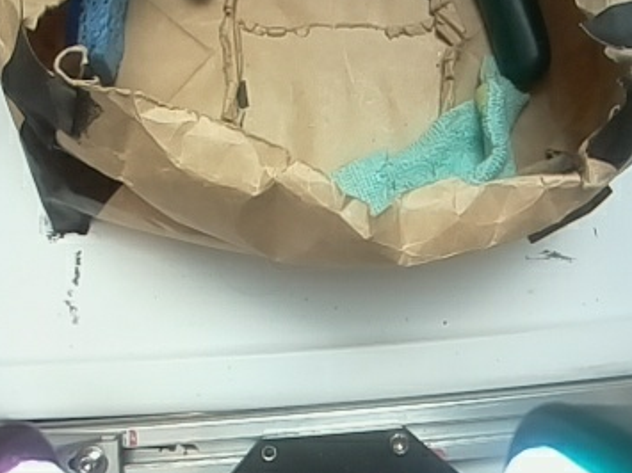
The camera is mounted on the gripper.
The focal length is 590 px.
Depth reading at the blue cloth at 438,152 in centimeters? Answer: Approximately 28.9 cm.
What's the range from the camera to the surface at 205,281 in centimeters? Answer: Looks like 28.9 cm.
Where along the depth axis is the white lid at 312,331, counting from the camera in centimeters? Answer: That's 29.0 cm.
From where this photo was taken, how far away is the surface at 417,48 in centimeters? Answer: Roughly 30.7 cm.
